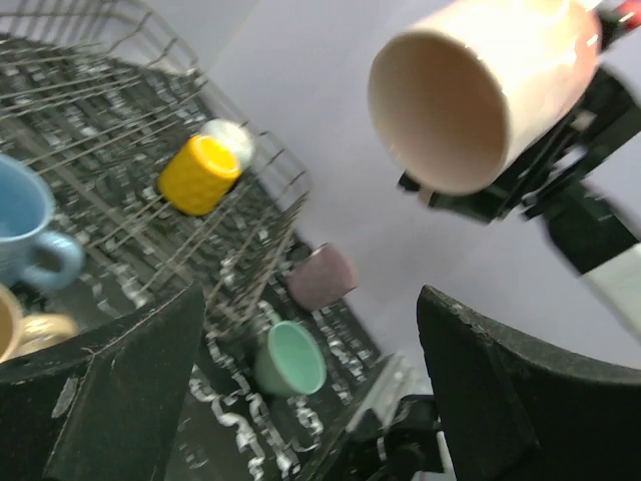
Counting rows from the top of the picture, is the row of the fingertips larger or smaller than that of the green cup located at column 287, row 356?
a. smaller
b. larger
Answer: a
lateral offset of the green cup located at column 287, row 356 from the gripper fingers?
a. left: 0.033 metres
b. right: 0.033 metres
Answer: a
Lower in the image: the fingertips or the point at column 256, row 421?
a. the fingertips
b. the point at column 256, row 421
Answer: b
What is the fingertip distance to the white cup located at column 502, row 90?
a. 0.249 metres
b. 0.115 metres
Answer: b
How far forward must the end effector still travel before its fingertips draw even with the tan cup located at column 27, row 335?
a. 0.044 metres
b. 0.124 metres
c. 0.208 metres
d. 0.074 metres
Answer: a
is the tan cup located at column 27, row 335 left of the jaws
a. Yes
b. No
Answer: a
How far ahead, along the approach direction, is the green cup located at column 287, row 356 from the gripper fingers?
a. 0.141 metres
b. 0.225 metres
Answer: a
